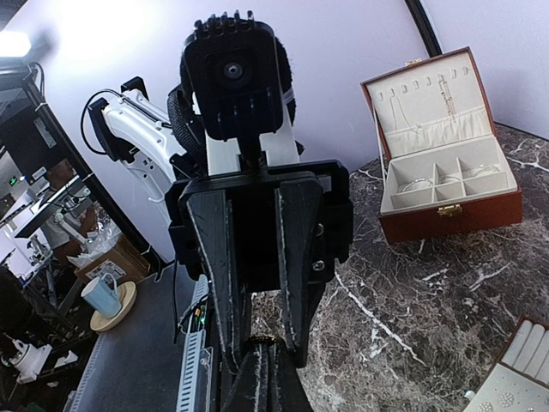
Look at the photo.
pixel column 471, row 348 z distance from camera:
25 centimeters
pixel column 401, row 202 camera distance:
49 centimeters
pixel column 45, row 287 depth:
302 centimeters
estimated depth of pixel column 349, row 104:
72 centimeters
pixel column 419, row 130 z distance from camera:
51 centimeters
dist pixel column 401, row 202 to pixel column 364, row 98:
36 centimeters
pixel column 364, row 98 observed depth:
71 centimeters
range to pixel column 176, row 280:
75 centimeters
